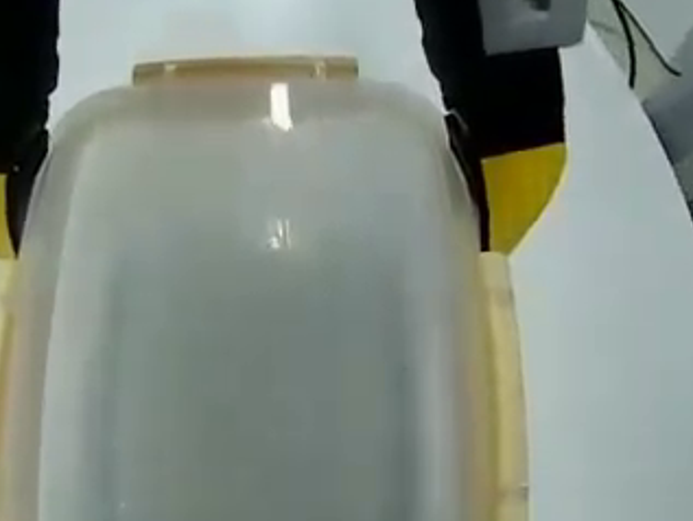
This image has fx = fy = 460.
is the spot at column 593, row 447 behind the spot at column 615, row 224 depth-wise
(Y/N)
N.

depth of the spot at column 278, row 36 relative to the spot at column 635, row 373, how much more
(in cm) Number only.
5.6

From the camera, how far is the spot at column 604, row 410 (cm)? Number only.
16.6

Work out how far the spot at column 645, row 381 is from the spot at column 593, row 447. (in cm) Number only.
4.5

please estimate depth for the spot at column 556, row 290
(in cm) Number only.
18.5

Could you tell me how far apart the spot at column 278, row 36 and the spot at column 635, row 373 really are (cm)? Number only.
23.9

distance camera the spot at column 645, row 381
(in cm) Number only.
17.5

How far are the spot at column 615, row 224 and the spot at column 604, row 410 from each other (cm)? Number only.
9.4

